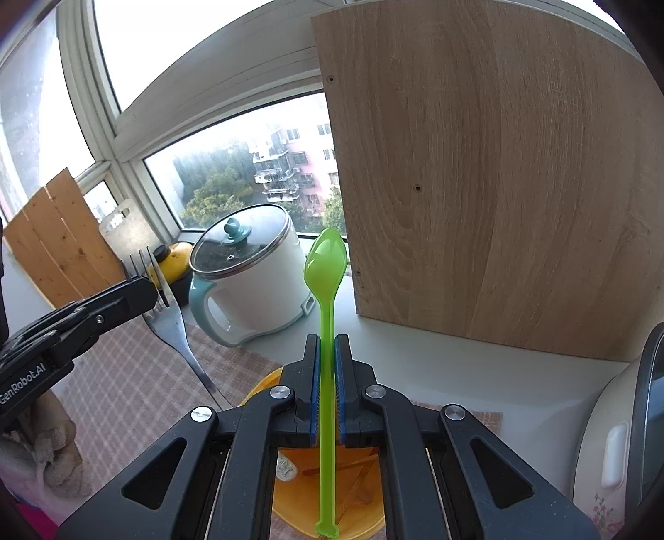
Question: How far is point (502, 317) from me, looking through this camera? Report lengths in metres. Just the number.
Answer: 0.269

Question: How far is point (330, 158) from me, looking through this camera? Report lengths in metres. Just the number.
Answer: 0.385

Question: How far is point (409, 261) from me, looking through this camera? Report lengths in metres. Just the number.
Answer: 0.294

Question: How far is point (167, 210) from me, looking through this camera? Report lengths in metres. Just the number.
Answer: 0.675

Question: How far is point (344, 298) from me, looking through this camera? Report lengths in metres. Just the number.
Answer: 0.427

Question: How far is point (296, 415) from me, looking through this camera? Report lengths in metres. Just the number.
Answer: 0.071

